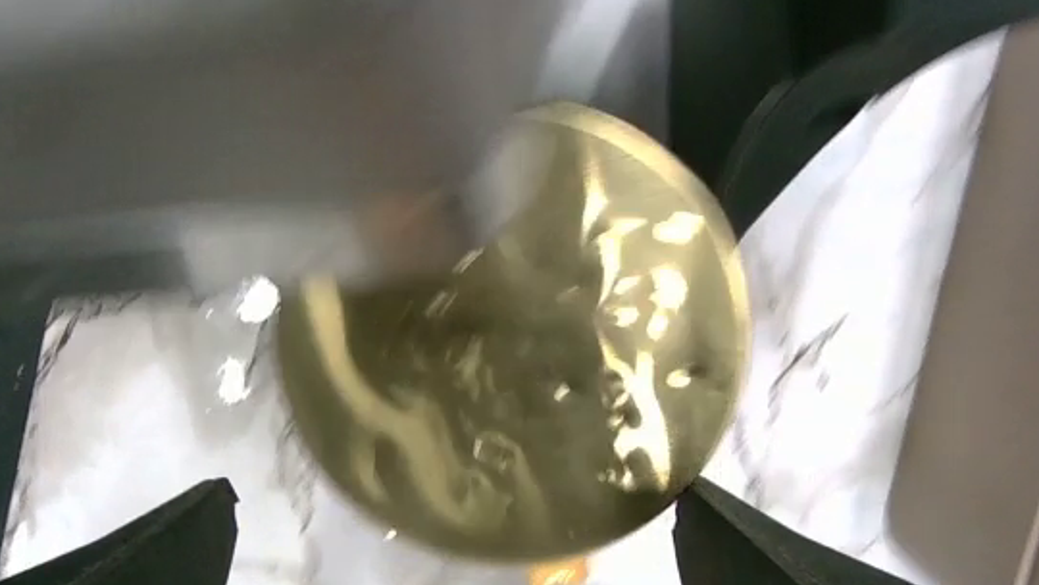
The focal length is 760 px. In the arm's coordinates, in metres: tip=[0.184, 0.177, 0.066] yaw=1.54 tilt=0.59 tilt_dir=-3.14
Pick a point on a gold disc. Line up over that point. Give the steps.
Gold disc: pixel (516, 406)
Where the gripper would land: (449, 496)
Gap right in the image ≈ 0.012 m
Gap up in the image ≈ 0.021 m
Image right, in the arm's axes = (cos(yaw), sin(yaw)) = (cos(1.54), sin(1.54)) = (0.031, 1.000)
Image up, in the arm's axes = (-sin(yaw), cos(yaw)) = (-1.000, 0.031)
Move = gap right × image right + gap up × image up = 0.012 × (0.031, 1.000) + 0.021 × (-1.000, 0.031) = (-0.021, 0.013) m
Goal = tip + move = (0.184, 0.177) + (-0.021, 0.013) = (0.163, 0.190) m
Length of the move = √((-0.021)² + 0.013²) = 0.025 m
Lined up before the move (within 0.02 m)? 0.025 ≥ 0.02, so no
